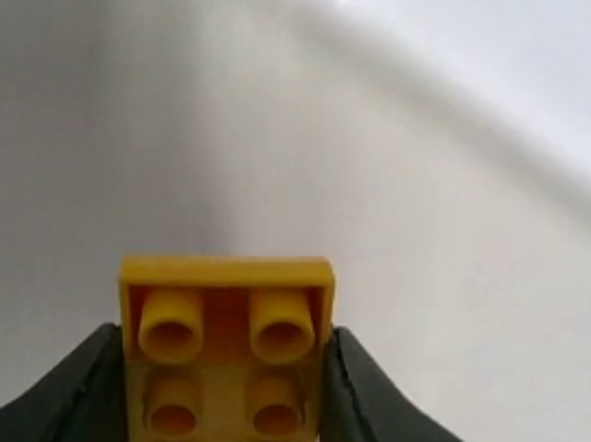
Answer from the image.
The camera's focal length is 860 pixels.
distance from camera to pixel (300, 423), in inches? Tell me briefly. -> Approximately 5.4 in.
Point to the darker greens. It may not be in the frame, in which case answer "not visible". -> not visible
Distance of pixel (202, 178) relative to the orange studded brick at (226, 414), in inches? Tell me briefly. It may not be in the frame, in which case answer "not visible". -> Somewhere around 3.2 in.
